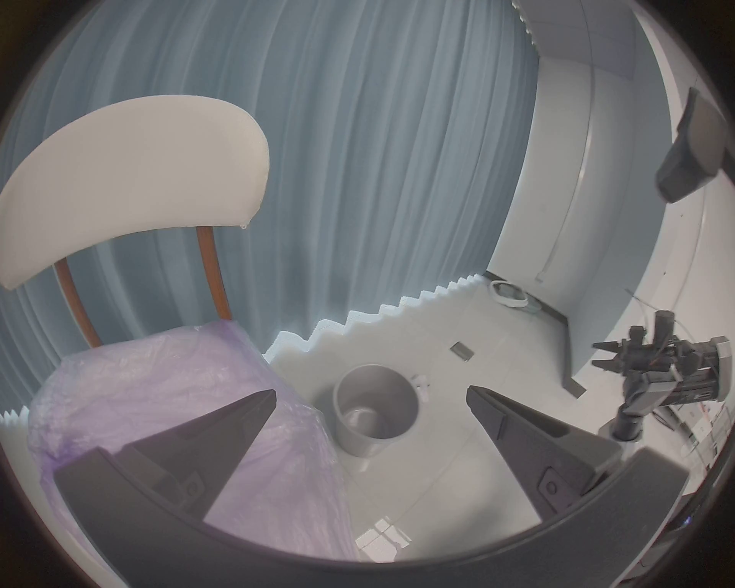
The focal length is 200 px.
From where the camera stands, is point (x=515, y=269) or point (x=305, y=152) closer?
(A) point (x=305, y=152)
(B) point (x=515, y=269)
(A) point (x=305, y=152)
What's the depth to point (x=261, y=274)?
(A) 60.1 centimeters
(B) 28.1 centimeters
(A) 60.1 centimeters
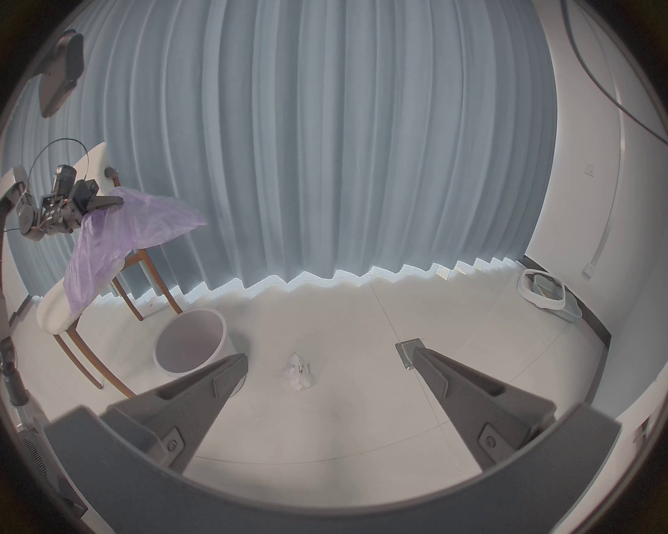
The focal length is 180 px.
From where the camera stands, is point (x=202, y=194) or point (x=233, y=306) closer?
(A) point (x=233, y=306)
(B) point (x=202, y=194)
(B) point (x=202, y=194)
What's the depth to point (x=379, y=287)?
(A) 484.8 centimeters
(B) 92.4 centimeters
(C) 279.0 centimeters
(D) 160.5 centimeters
(B) 92.4 centimeters
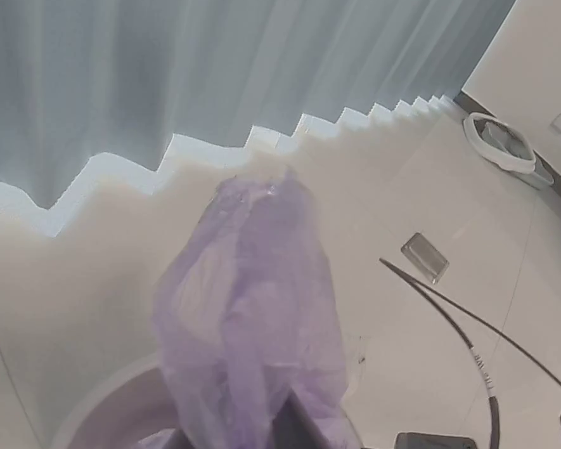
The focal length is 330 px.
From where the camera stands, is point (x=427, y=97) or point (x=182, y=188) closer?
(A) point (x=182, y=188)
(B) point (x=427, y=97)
(A) point (x=182, y=188)
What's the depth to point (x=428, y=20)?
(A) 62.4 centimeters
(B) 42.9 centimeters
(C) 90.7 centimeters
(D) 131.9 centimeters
(C) 90.7 centimeters
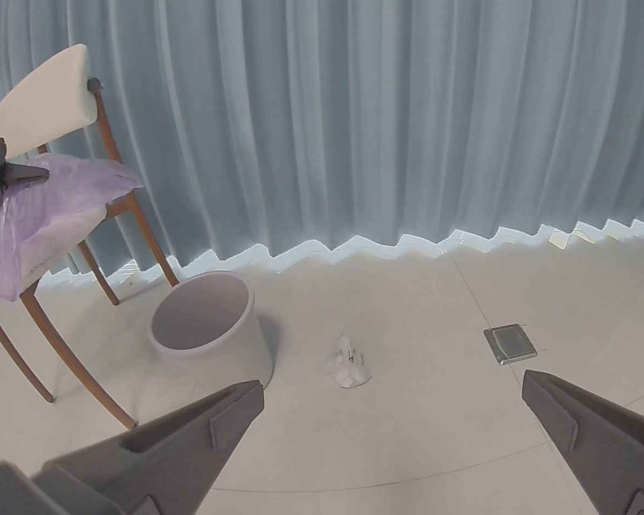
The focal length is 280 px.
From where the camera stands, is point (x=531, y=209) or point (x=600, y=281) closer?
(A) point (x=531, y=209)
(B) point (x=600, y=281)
(B) point (x=600, y=281)
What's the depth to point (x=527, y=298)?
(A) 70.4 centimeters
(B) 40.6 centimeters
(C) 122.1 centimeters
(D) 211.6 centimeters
(A) 70.4 centimeters
